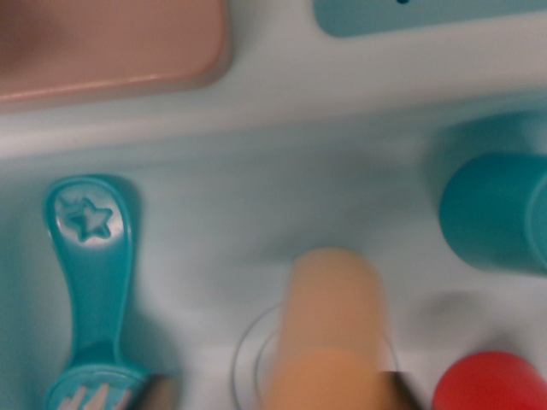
Prompt: Are the camera and the surface at (14,20) separated by more than 8.6 inches? Yes or no?
Response: No.

Prompt: What's the z-distance of the surface at (134,37) from the camera? Measure in inches.
Response: About 4.1 inches.

Prompt: Quick one: depth of the surface at (28,148)? Measure in inches.
Response: About 4.8 inches.

Prompt: What is the distance between the camera and the surface at (321,243)? Measure in inches.
Response: About 7.1 inches.

Prompt: How far do you reckon the surface at (28,148) is from the surface at (503,277)? Measure in inches.
Response: About 5.9 inches.

Prompt: How far is the surface at (503,277) from me, looking through this camera? Measure in inches.
Response: About 7.1 inches.

Prompt: How far away does the surface at (202,30) sit from the point where this was shot? Measure in inches.
Response: About 4.1 inches.

Prompt: How far apart are the surface at (220,340) and the surface at (202,30) in real space, point to point? Measure in inches.
Response: About 4.5 inches.

